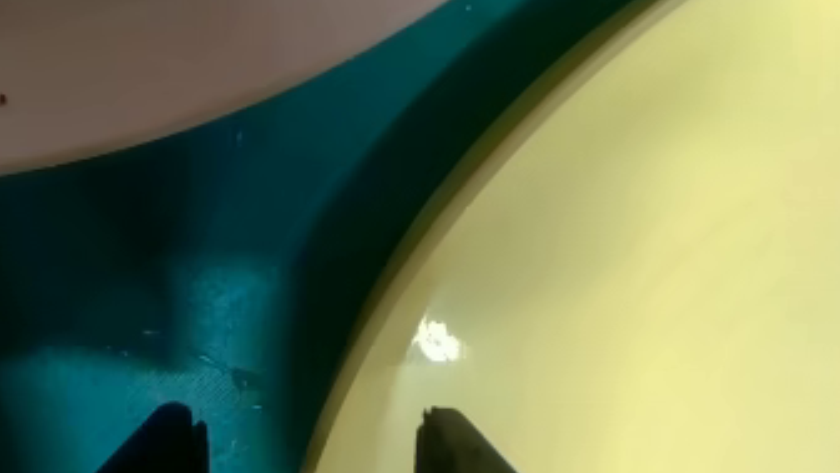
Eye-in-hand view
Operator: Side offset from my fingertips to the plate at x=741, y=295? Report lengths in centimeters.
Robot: From here, 5.5 cm to the right.
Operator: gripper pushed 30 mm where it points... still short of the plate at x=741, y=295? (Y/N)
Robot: N.
